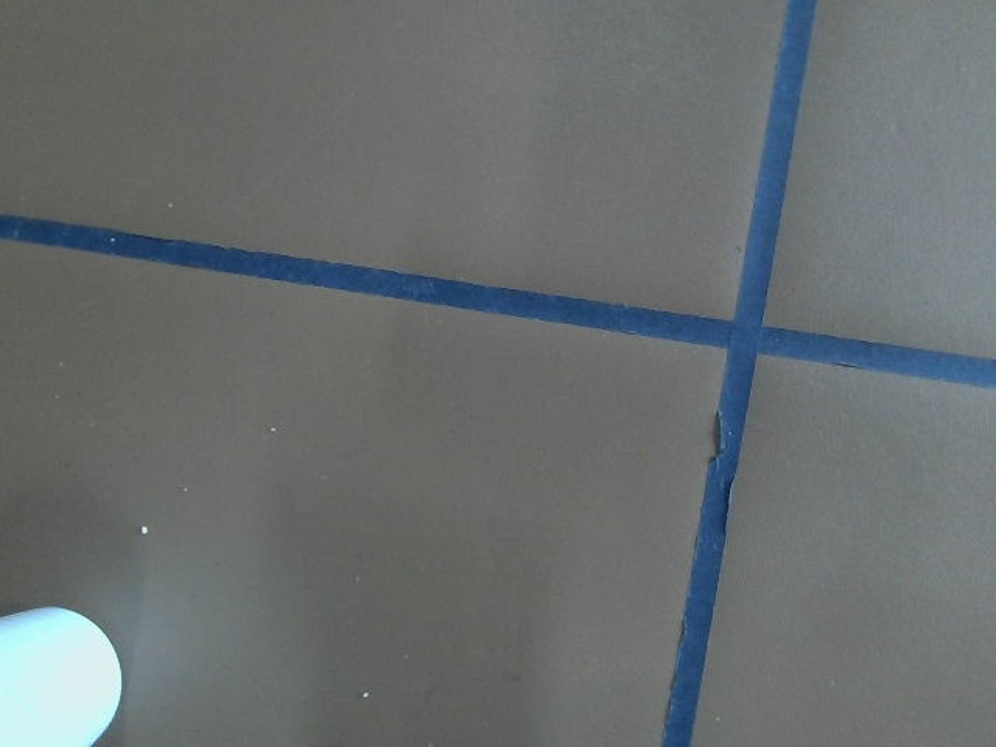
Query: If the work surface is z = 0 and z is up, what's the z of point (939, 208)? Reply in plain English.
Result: Measured up from the work surface, point (939, 208) is at 0.0 in.
